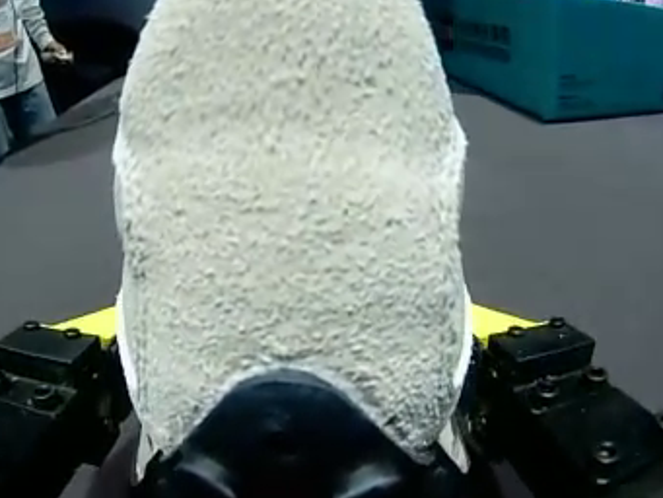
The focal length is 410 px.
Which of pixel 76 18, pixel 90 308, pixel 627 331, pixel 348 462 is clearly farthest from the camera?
pixel 76 18

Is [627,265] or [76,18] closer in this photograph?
[627,265]

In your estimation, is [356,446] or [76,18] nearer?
[356,446]

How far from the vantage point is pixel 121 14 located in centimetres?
195.7

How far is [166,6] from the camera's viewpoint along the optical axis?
0.059 m

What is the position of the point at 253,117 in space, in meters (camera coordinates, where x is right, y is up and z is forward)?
(-0.012, 0.021, 0.062)

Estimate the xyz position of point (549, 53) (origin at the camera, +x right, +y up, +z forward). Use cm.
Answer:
(23.1, 18.6, 34.8)

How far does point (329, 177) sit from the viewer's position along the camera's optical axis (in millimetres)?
63

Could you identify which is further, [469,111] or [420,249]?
[469,111]

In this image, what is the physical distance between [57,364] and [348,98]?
7.3 centimetres

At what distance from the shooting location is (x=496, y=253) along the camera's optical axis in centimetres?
20.6

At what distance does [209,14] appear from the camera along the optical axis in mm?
58

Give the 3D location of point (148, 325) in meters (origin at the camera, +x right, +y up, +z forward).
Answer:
(-0.031, -0.015, 0.066)

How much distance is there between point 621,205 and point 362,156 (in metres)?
0.259

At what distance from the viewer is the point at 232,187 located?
6.2 cm

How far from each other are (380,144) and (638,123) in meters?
0.490

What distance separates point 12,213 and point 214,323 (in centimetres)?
29.4

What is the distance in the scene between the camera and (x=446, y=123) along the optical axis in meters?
0.070

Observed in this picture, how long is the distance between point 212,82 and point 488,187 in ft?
0.807

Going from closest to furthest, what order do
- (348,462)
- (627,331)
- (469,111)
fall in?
(348,462) → (627,331) → (469,111)

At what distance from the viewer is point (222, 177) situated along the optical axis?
0.205 ft

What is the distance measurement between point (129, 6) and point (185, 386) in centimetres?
265.3

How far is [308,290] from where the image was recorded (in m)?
0.064
